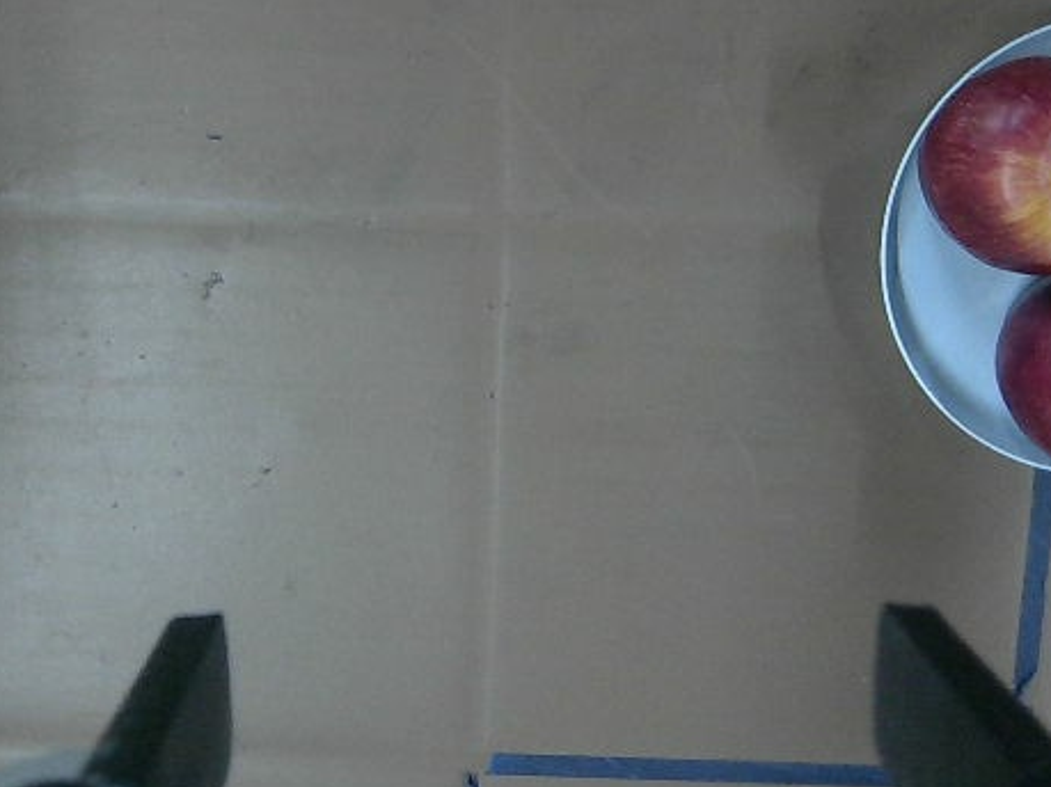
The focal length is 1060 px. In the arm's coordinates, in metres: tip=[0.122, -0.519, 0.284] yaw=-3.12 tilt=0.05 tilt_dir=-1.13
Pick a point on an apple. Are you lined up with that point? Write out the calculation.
Apple: pixel (1045, 154)
Spot straight below the gripper: (513, 359)
Error right in the picture ≈ 0.181 m
Error up in the picture ≈ 0.078 m
Picture right, in the arm's axes = (cos(yaw), sin(yaw)) = (cos(-3.12), sin(-3.12)) = (-1.000, -0.022)
Picture up, in the arm's axes = (-sin(yaw), cos(yaw)) = (0.022, -1.000)
Move = error right · picture right + error up · picture up = 0.181 · (-1.000, -0.022) + 0.078 · (0.022, -1.000) = (-0.179, -0.082) m
Goal = tip + move = (0.122, -0.519) + (-0.179, -0.082) = (-0.057, -0.601) m
Length of the move = √((-0.179)² + (-0.082)²) = 0.197 m
Lined up (within 0.02 m)? 0.197 ≥ 0.02, so no
